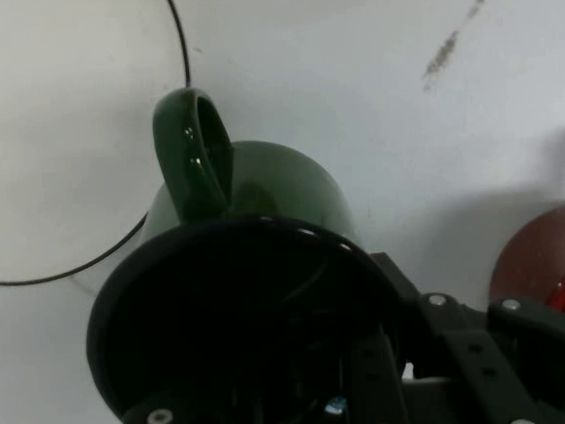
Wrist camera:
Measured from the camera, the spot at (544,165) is 275 mm away.
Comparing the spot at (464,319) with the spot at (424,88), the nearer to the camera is the spot at (464,319).
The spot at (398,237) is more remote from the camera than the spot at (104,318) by 138 mm.
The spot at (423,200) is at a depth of 282 mm.
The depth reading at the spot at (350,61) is 276 mm.
